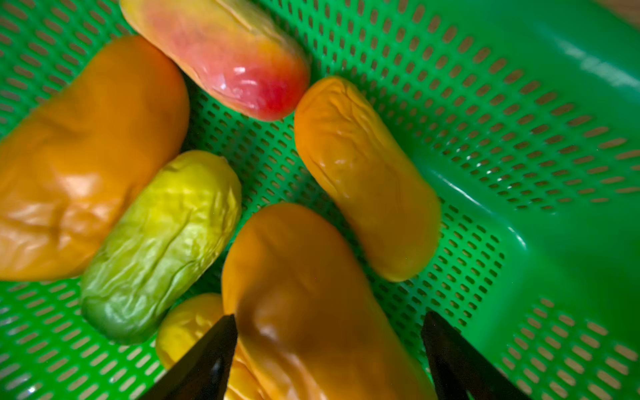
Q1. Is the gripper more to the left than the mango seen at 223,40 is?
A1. No

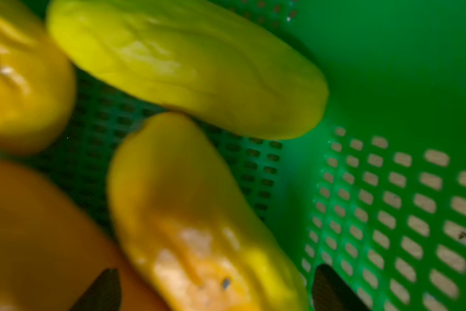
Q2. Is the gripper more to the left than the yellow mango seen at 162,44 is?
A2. No

